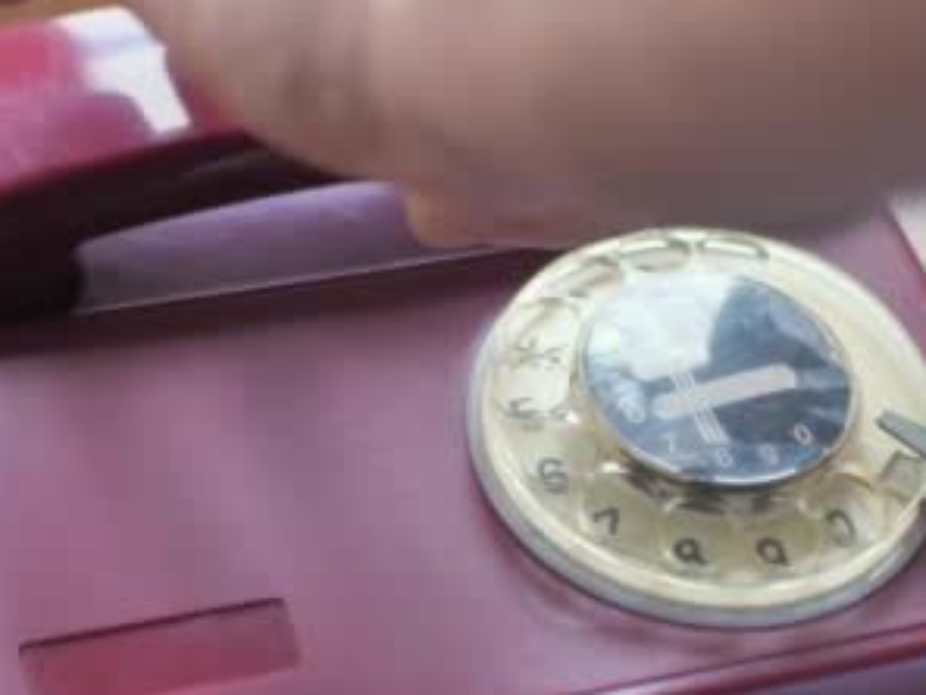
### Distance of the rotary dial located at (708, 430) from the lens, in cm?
55.0 cm

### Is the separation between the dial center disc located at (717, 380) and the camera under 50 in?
yep

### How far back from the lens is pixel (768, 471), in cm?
54.5 cm

